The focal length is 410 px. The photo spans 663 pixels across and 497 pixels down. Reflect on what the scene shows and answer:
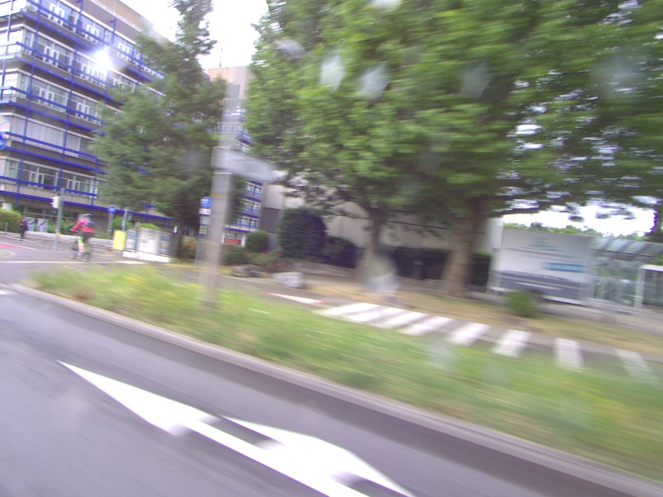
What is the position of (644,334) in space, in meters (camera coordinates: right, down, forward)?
(8.21, 2.18, 11.10)

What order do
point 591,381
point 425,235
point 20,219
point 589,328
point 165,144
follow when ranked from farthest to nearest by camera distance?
point 20,219 → point 425,235 → point 165,144 → point 589,328 → point 591,381

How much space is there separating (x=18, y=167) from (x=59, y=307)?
39.0 meters

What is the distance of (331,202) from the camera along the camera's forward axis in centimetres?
2052

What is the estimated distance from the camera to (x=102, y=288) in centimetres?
831

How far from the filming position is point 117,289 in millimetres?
7973

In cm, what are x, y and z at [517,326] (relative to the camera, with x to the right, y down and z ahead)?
(451, 185, 1013)

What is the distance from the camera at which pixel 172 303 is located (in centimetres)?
733

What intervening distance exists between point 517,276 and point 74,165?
42929 mm

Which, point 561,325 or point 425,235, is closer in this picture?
point 561,325

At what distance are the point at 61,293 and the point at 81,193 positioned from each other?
131 feet

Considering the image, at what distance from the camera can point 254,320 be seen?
6.08 m

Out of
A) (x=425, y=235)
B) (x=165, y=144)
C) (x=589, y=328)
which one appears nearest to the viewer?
(x=589, y=328)

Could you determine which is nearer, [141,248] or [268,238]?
[141,248]

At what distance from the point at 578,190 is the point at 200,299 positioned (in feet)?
29.1

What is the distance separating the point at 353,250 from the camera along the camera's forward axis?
23453mm

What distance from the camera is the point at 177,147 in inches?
748

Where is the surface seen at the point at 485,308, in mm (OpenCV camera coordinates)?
(4533, 1708, 12242)

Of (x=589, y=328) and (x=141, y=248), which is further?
(x=141, y=248)

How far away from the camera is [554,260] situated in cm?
1293

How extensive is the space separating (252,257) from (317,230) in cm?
588

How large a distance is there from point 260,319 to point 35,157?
141 ft

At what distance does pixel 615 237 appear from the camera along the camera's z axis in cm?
2604
